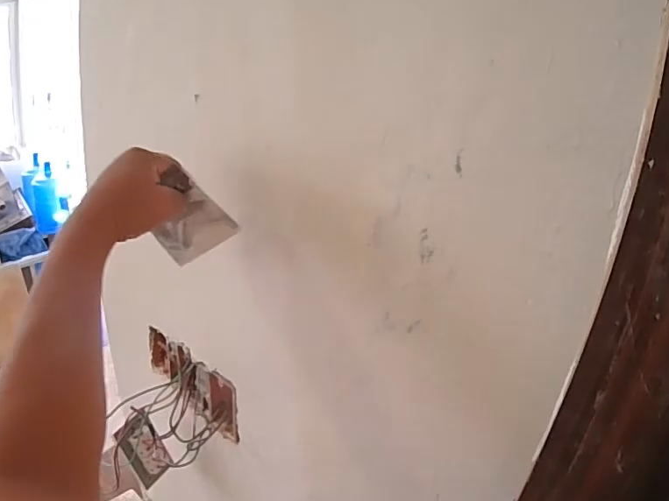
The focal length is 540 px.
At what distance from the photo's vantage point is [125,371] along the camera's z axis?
0.928 metres

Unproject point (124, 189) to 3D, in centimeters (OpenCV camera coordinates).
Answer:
(-17.9, -5.6, 43.6)

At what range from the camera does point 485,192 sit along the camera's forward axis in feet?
1.190

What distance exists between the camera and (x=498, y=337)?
0.374 metres

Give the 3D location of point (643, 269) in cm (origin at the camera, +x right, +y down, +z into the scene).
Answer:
(18.0, 0.7, 27.7)

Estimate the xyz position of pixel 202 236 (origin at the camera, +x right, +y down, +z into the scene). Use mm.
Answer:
(-130, -15, 520)

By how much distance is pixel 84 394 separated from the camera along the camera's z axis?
14.12 inches

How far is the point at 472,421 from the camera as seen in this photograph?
40.5cm

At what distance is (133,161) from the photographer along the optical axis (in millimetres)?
454

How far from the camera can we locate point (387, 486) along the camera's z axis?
51.7cm

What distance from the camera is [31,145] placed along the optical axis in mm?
3083

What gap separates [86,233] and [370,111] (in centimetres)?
24.7

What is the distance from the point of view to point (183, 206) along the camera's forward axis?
0.493 metres
